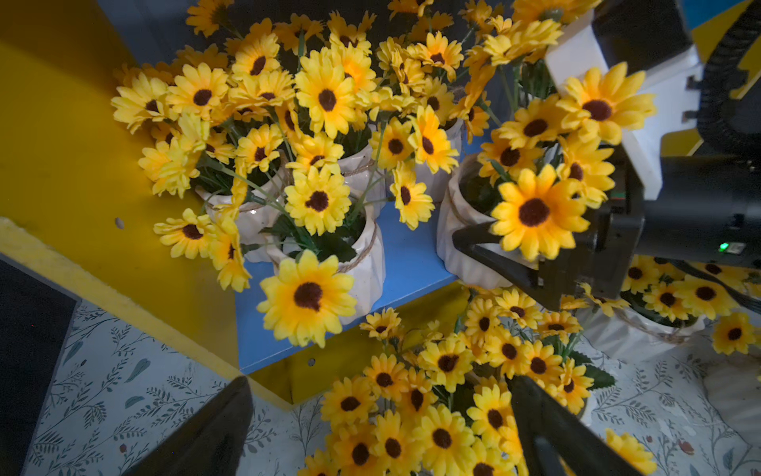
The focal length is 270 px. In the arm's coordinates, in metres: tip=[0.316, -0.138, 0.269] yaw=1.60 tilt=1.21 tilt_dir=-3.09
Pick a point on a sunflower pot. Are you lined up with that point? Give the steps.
Sunflower pot: pixel (366, 266)
Spot straight below the gripper: (391, 438)
Offset right in the image ≈ -0.013 m
Offset up in the image ≈ 0.089 m
Image right, in the arm's axes = (cos(yaw), sin(yaw)) = (cos(1.60), sin(1.60)) = (-0.029, 1.000)
Image up, in the arm's axes = (-sin(yaw), cos(yaw)) = (-1.000, -0.029)
Move = offset right × image right + offset up × image up = -0.013 × (-0.029, 1.000) + 0.089 × (-1.000, -0.029) = (-0.089, -0.016) m
Target = tip + move = (0.316, -0.138) + (-0.089, -0.016) = (0.227, -0.154) m
Distance to move = √((-0.089)² + (-0.016)²) = 0.090 m
Lined up (within 0.02 m)? 0.090 ≥ 0.02, so no
